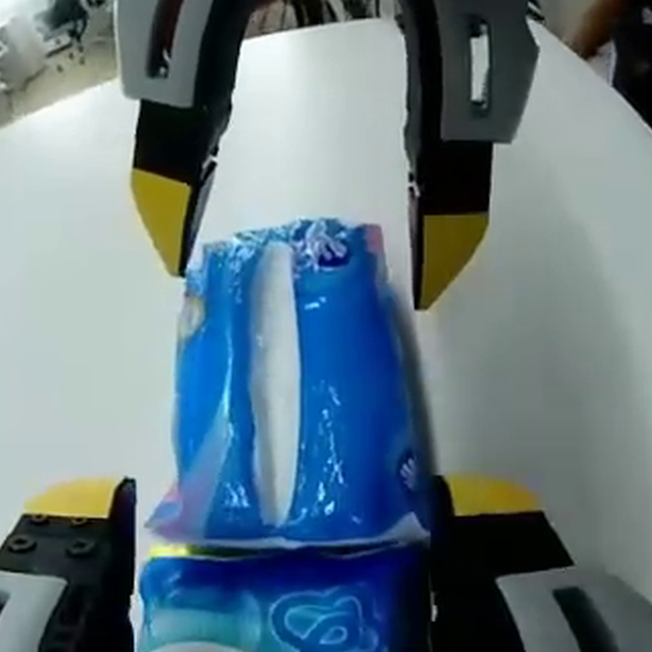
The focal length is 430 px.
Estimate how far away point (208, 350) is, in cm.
15.4
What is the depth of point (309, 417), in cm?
12.9
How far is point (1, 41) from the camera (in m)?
3.010
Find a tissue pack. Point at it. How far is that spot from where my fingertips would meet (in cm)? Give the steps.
Where the fingertips would meet: pixel (262, 464), depth ≈ 12.4 cm
Tissue pack: pixel (295, 419), depth ≈ 13.0 cm
Forward = object depth − fingertip depth = 13.0 − 12.4 = 0.6 cm
Right of the fingertips ≈ 1.0 cm
Down from the fingertips ≈ -1.3 cm
Distance = √(forward² + right² + down²) = √(0.6² + 1.0² + (-1.3)²) = 1.7 cm
